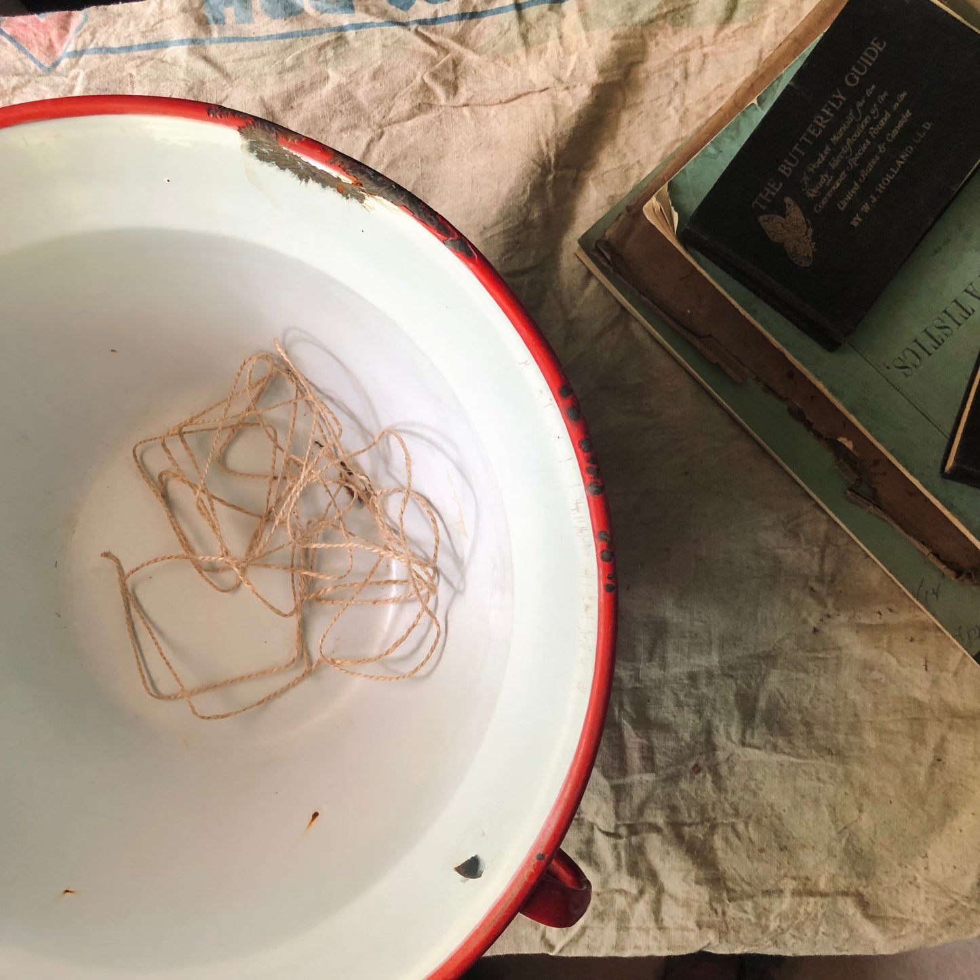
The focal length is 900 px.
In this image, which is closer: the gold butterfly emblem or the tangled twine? gold butterfly emblem
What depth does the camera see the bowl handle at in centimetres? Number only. 36
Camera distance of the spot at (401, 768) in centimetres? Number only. 41
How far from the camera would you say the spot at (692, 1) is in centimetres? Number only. 48
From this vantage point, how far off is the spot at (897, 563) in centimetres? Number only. 46
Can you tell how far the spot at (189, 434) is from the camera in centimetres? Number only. 50
